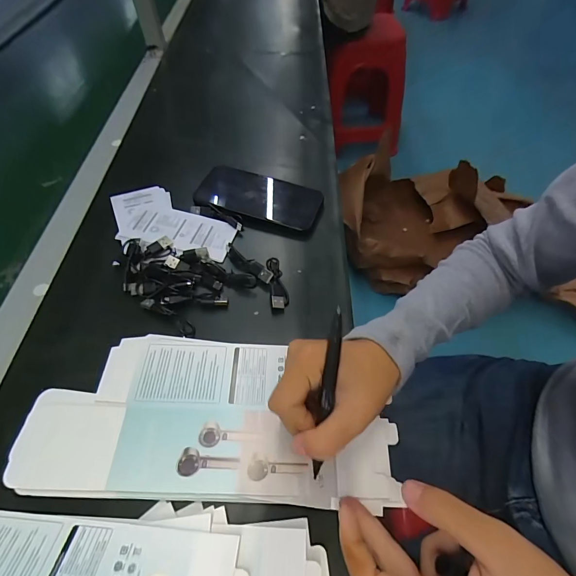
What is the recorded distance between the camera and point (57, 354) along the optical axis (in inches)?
12.47

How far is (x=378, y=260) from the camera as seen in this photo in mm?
1177

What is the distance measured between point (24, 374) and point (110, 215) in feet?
0.624

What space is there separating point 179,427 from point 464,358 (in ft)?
1.290

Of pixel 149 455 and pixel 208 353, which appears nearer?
pixel 149 455

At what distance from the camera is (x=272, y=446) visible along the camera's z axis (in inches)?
10.49

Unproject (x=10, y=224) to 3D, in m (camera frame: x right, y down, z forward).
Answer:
(-0.824, -0.190, 1.056)

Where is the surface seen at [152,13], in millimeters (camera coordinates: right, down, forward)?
(-243, -491, 637)

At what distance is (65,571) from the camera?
21.3cm

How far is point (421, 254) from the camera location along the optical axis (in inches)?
45.88

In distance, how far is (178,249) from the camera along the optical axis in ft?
1.267

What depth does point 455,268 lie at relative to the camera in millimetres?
346

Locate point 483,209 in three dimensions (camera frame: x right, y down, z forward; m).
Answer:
(0.772, -0.312, 1.403)

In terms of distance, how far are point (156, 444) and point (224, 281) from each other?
0.525ft

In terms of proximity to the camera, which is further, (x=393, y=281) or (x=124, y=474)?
(x=393, y=281)

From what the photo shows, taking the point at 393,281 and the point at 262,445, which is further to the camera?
the point at 393,281

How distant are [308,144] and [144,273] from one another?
30.3 cm

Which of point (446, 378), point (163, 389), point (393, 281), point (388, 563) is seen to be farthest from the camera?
point (393, 281)

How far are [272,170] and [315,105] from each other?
18.0 centimetres

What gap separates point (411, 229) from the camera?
1408 mm

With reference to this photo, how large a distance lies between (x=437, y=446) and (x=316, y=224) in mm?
297

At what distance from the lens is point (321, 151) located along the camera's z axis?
0.510m

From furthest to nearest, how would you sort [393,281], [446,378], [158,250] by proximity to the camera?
[393,281] > [446,378] > [158,250]
